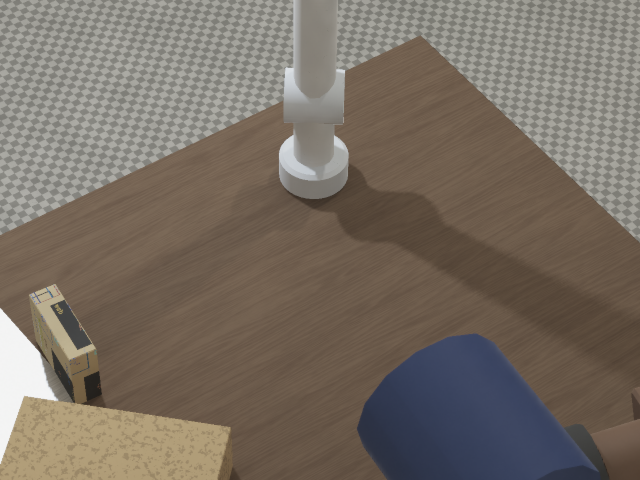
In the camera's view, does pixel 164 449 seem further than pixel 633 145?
No

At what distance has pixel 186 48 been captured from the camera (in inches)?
119.32

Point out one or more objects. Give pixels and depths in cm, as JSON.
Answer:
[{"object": "box", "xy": [65, 344], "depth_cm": 173.3}]

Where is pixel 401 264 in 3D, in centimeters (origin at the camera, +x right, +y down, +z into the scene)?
(8.0, 2.4, 189.2)

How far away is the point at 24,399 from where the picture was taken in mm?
1704

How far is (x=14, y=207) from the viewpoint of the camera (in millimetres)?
2805

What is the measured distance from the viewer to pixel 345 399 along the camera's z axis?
178.3 cm

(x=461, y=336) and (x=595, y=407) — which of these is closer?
(x=461, y=336)

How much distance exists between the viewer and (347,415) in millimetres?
1771

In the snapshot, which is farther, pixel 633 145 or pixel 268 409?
pixel 633 145

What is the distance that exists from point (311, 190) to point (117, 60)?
3.755 ft

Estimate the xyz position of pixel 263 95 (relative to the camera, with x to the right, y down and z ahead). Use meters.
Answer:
(-0.087, -0.222, 2.963)

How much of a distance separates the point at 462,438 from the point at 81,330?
0.64m

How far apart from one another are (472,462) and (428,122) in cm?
88.3

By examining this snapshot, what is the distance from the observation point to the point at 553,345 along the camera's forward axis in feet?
6.00

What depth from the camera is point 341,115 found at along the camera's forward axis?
6.114 feet

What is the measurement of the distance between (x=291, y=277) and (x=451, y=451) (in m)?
0.71

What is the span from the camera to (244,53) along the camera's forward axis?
3025mm
